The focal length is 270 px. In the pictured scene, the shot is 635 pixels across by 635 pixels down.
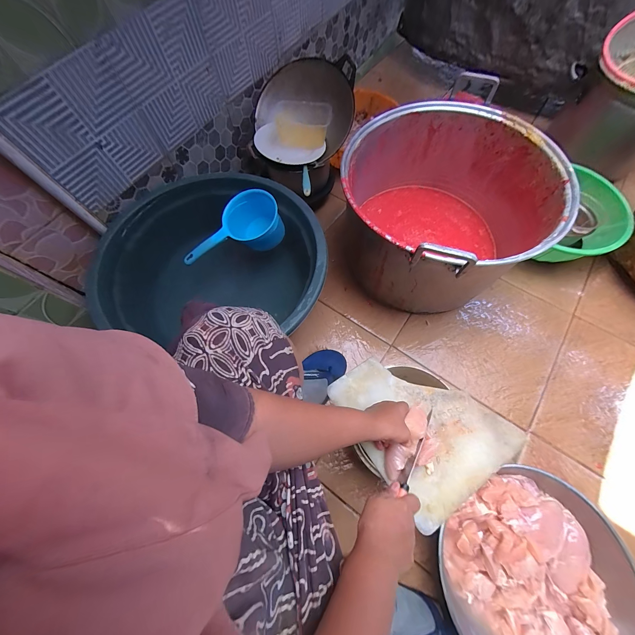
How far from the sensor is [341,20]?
3.082 feet

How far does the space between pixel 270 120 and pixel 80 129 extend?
501 mm

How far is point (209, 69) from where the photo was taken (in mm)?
710

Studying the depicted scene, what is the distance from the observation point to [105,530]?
4.48 inches

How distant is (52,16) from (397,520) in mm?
992

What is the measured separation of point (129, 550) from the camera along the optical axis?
0.119 meters

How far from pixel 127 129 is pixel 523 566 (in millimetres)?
1272

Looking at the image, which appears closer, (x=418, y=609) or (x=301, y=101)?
(x=418, y=609)

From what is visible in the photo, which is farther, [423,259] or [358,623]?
[423,259]

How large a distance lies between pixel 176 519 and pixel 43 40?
2.581 feet

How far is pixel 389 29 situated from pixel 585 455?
175.6 cm

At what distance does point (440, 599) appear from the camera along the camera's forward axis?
0.538 meters

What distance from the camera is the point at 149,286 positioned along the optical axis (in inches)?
32.39

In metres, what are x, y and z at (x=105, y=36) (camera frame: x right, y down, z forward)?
(-0.421, -0.556, 0.529)

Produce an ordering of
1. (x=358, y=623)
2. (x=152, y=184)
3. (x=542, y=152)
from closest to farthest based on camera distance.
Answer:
1. (x=358, y=623)
2. (x=542, y=152)
3. (x=152, y=184)

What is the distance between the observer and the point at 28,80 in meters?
0.471

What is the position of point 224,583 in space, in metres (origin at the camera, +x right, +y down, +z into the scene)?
(-0.052, 0.149, 0.149)

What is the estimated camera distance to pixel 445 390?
0.528 meters

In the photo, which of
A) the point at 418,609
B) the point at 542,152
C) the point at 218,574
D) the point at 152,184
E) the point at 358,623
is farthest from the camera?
the point at 152,184

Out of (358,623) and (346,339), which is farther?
(346,339)

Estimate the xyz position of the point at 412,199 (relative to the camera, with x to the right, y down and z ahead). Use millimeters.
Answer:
(324, -401, 908)

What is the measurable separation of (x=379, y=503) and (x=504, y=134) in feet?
2.968

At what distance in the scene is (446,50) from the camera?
3.544 feet
